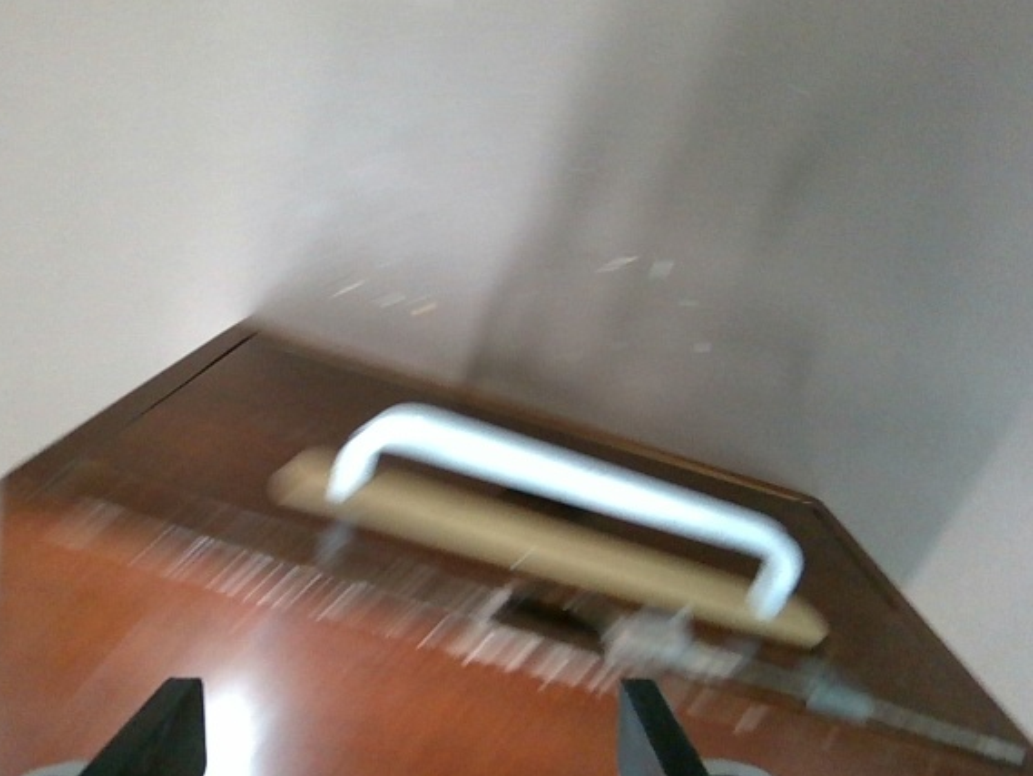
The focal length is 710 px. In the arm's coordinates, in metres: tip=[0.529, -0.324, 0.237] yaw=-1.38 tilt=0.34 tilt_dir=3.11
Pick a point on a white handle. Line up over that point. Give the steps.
White handle: pixel (425, 433)
Spot straight below the gripper: (433, 592)
Offset right in the picture ≈ -0.006 m
Offset up in the picture ≈ 0.034 m
Picture right, in the arm's axes = (cos(yaw), sin(yaw)) = (cos(-1.38), sin(-1.38)) = (0.190, -0.982)
Picture up, in the arm's axes = (-sin(yaw), cos(yaw)) = (0.982, 0.190)
Move = offset right × picture right + offset up × picture up = -0.006 × (0.190, -0.982) + 0.034 × (0.982, 0.190) = (0.032, 0.012) m
Target = tip + move = (0.529, -0.324) + (0.032, 0.012) = (0.561, -0.312) m
Length of the move = √(0.032² + 0.012²) = 0.034 m
Lined up before moving (within 0.02 m)? 0.034 ≥ 0.02, so no
